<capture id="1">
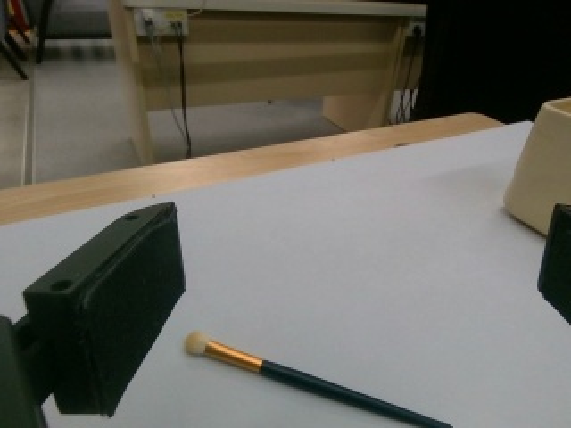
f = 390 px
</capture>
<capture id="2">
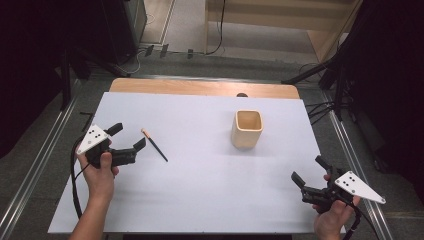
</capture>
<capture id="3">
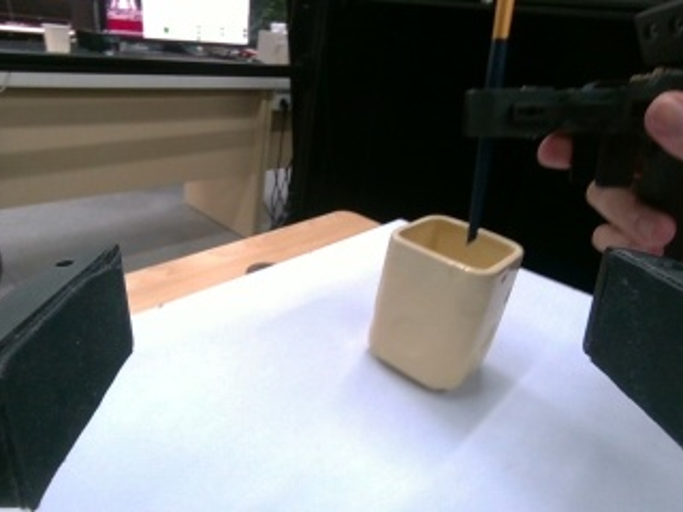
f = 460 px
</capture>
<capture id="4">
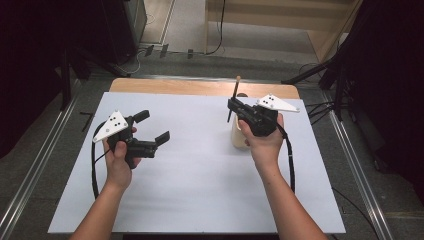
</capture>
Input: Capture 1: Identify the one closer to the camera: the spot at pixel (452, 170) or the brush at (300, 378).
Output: Should be the brush at (300, 378).
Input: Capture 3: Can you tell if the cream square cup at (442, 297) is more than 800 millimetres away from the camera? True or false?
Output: False.
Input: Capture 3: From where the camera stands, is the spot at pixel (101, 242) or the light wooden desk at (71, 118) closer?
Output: The light wooden desk at (71, 118) is closer.
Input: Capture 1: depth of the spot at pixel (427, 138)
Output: 578 millimetres, roughly.
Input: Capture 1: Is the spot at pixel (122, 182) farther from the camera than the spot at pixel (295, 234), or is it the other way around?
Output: The spot at pixel (122, 182) is further away.
